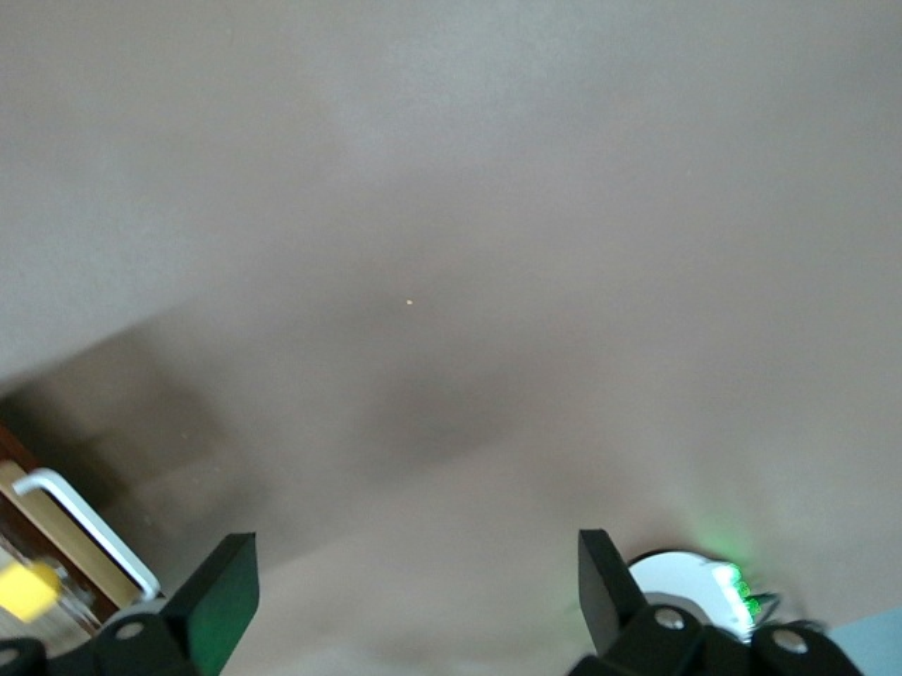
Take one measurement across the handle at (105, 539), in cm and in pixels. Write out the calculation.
Real span ≈ 16.1 cm
Endpoints: (26, 474), (158, 582)
Apparent span = √((158 - 26)² + (582 - 474)²) = 171 px
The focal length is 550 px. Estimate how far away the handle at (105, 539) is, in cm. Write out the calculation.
Distance = focal length · real span / apparent span = 550 · 16.1 / 171 = 51.8 cm
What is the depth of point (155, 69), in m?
0.494
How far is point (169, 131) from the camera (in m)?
0.514
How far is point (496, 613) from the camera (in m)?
0.754
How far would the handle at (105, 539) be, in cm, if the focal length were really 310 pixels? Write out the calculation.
Distance = focal length · real span / apparent span = 310 · 16.1 / 171 = 29.2 cm
